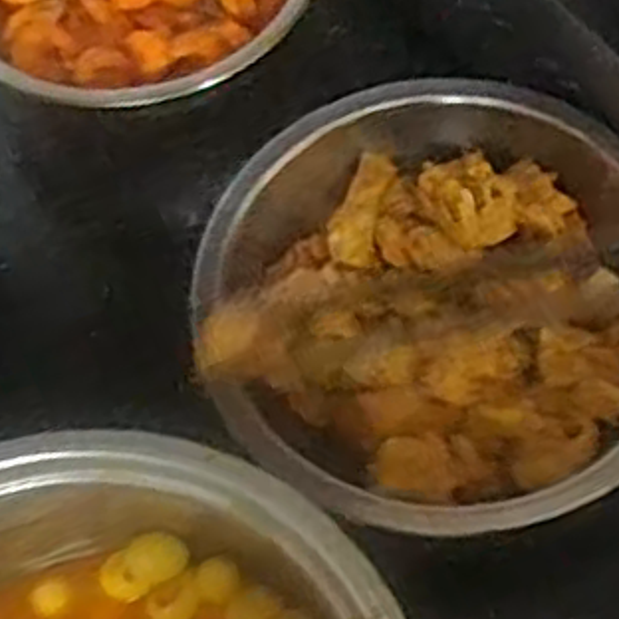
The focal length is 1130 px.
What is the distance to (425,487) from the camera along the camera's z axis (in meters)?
0.521

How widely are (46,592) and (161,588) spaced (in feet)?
0.189

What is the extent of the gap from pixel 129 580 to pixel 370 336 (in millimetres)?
161

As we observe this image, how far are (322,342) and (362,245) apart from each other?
0.055m

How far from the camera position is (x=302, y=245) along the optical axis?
0.594 meters

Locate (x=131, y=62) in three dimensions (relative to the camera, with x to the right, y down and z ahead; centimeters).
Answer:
(-10.0, -14.1, 65.8)

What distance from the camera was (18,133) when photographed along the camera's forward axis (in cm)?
72.3

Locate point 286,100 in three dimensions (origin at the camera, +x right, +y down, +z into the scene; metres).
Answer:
(-0.014, -0.132, 0.718)

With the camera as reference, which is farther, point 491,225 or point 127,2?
point 127,2

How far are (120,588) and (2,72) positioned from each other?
0.954ft

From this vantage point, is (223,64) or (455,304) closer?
(455,304)

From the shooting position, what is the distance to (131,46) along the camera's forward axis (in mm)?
667

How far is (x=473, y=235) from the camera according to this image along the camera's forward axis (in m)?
0.565

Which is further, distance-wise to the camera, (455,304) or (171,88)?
(171,88)

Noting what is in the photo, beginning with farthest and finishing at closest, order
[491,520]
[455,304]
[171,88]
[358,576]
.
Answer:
[171,88], [455,304], [491,520], [358,576]

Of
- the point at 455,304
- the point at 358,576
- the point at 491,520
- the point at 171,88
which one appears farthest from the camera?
the point at 171,88

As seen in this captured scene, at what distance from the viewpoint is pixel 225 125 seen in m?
0.727

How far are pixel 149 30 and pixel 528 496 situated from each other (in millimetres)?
352

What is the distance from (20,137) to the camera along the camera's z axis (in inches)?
28.49

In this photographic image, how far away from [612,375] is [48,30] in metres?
0.384

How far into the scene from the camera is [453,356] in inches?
21.60

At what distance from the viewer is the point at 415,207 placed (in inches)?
23.18

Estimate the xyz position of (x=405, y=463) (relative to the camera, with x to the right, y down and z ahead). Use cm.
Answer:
(4.5, 7.2, 52.3)
